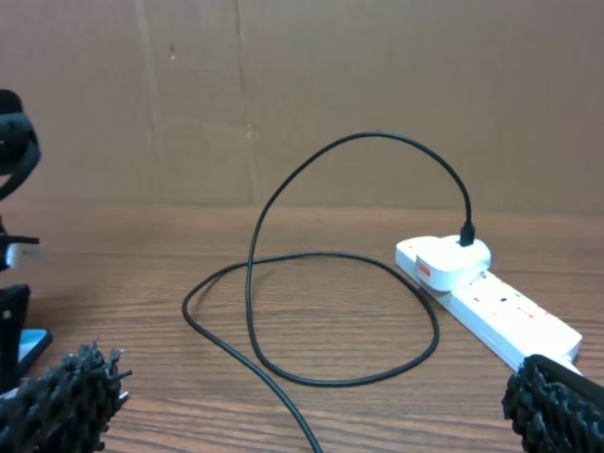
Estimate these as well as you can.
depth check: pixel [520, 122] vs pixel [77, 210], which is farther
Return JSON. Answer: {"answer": "pixel [77, 210]"}
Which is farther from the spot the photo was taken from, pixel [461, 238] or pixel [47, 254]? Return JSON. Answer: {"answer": "pixel [47, 254]"}
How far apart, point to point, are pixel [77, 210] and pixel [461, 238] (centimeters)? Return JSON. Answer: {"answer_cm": 58.1}
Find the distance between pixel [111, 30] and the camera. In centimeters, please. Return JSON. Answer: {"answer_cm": 57.9}
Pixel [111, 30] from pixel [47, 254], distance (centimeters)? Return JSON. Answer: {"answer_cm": 31.9}
